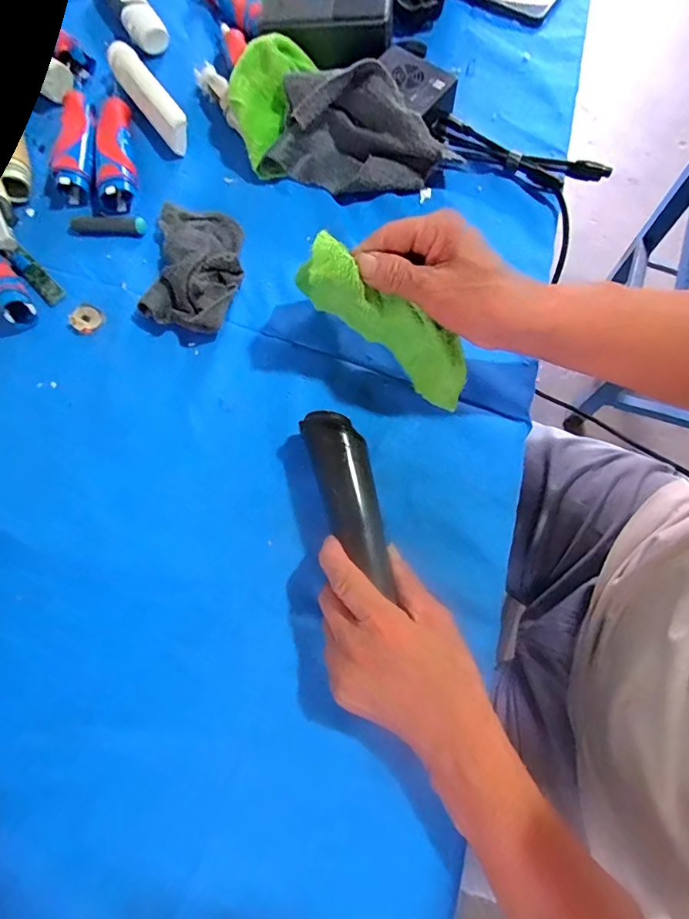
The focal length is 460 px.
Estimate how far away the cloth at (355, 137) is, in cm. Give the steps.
Edge pixels: (265, 157), (450, 157)
True size: about 16.8 cm
Size in the image = 450 - 265 = 185 px
Distance from the camera = focal length * true size / size in the image = 460 * 16.8 / 185 = 41.8 cm
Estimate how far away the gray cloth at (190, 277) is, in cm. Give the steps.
Edge pixels: (215, 212), (187, 331)
True size: about 10.6 cm
Size in the image = sqrt((215 - 187)^2 + (331 - 212)^2) = 122 px
Distance from the camera = focal length * true size / size in the image = 460 * 10.6 / 122 = 40.0 cm
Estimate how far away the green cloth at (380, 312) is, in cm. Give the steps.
Edge pixels: (307, 259), (463, 386)
True size: about 14.8 cm
Size in the image = sqrt((463 - 307)^2 + (386 - 259)^2) = 201 px
Distance from the camera = focal length * true size / size in the image = 460 * 14.8 / 201 = 33.9 cm
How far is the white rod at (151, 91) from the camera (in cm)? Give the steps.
Edge pixels: (107, 47), (187, 148)
True size: about 12.6 cm
Size in the image = sqrt((187 - 107)^2 + (148 - 47)^2) = 129 px
Distance from the camera = focal length * true size / size in the image = 460 * 12.6 / 129 = 44.9 cm
